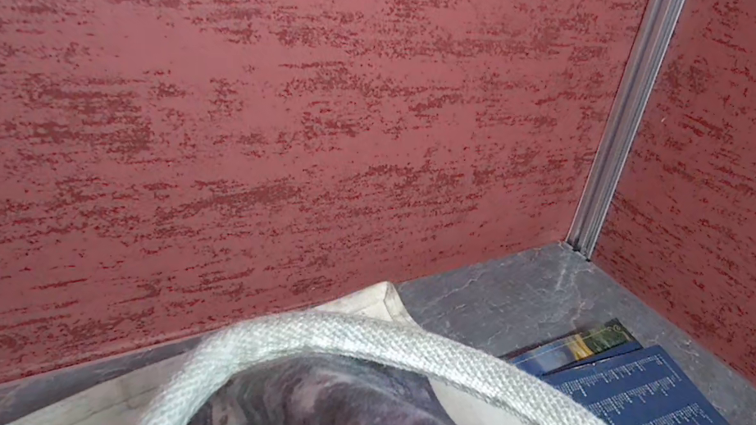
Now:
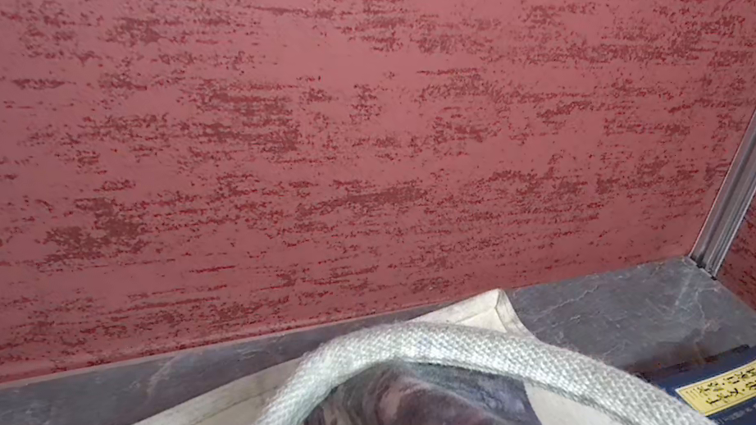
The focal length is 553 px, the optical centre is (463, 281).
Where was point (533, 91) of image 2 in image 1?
[402, 85]
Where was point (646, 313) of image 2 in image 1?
[527, 296]
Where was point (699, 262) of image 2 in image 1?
[574, 245]
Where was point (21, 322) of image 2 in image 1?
out of view
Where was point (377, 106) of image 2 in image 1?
[238, 101]
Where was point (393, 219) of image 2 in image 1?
[266, 219]
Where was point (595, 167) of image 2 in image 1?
[471, 159]
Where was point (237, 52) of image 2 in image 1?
[69, 44]
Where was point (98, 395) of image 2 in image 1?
out of view
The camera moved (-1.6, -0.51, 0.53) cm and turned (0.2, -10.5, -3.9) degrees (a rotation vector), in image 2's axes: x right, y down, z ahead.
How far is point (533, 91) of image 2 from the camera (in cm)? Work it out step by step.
Match in image 1: (402, 85)
Lens distortion: small, but non-square pixels can throw off triangulation
Depth ≈ 54.9 cm
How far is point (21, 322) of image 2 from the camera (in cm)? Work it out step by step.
Match in image 1: out of view, so can't triangulate
Depth ≈ 45.0 cm
